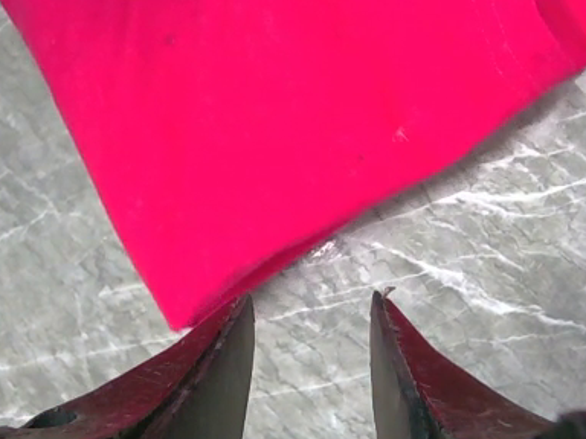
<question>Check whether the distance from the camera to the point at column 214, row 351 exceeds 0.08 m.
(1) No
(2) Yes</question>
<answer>2</answer>
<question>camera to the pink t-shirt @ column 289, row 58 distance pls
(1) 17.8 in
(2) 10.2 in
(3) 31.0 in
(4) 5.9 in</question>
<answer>2</answer>
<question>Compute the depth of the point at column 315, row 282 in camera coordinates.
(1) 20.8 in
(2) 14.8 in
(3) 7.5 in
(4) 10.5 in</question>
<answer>4</answer>
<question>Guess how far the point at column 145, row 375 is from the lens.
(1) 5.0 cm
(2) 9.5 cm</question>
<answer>2</answer>
